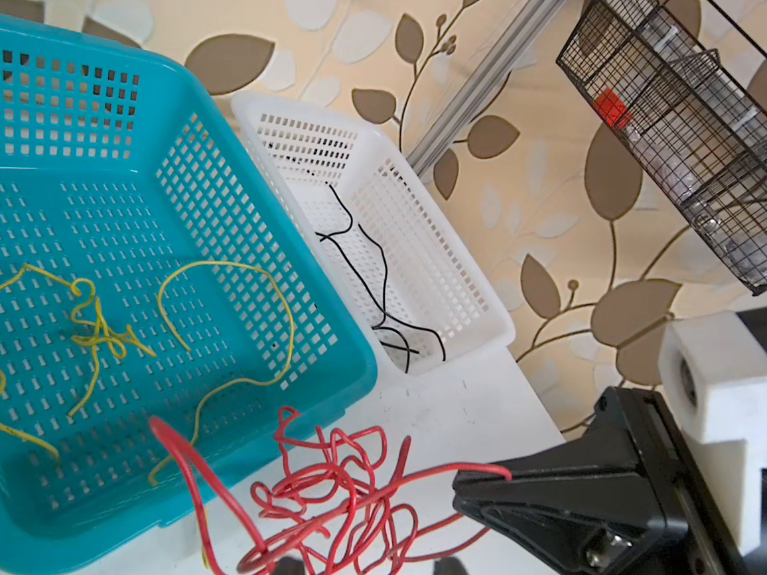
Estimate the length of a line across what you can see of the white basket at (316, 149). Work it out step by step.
Actual span ≈ 35.2 cm
Edge pixels: (299, 101), (456, 360)
Apparent span = √((456 - 299)² + (360 - 101)²) = 303 px
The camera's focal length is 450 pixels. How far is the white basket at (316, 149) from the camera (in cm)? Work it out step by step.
Depth = focal length · actual span / apparent span = 450 · 35.2 / 303 = 52.3 cm
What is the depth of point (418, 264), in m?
0.612
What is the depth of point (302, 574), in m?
0.087
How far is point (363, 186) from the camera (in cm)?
64.7
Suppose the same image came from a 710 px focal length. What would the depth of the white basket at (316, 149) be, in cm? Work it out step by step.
Depth = focal length · actual span / apparent span = 710 · 35.2 / 303 = 82.5 cm
